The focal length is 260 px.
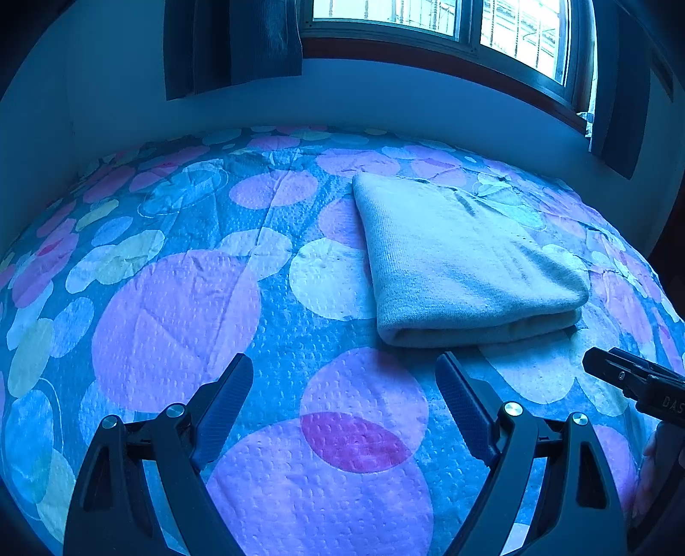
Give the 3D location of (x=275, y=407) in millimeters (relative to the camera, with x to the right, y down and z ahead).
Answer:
(-40, 70, 139)

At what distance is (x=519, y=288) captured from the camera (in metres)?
0.181

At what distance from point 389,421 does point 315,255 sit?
16.4cm

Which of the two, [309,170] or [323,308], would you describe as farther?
[309,170]

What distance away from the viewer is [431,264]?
0.194 metres

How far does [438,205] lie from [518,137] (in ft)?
2.233

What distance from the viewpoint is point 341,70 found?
52.0 cm

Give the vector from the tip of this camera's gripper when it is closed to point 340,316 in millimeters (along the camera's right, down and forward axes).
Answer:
(-2, -13, 64)

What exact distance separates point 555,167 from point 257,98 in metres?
1.034

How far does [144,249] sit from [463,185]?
50.6cm

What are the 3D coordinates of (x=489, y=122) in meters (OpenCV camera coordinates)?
(0.446, -0.504, 0.599)

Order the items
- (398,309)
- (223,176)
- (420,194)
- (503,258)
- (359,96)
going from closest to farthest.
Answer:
(398,309), (503,258), (420,194), (223,176), (359,96)

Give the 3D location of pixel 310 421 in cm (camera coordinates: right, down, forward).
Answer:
(-1.9, 7.6, 13.4)

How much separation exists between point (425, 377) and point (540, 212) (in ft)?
1.558

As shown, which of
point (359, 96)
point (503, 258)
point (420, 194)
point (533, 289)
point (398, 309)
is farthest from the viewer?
point (359, 96)

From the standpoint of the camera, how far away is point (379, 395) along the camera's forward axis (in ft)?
0.487

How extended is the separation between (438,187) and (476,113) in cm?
50.5

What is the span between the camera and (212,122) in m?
0.578

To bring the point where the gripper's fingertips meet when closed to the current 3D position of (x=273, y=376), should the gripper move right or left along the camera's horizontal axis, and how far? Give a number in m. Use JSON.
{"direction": "left", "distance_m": 0.044}

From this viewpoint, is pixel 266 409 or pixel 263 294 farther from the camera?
pixel 263 294

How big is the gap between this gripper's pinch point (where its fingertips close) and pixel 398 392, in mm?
50

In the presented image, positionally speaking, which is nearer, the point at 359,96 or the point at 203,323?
the point at 203,323

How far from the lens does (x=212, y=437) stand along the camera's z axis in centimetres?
6.8

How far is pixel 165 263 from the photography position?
0.744ft

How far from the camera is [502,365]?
0.169 m

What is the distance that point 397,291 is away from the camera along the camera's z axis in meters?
0.170

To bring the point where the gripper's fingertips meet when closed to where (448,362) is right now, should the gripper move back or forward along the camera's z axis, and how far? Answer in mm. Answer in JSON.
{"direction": "back", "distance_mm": 30}
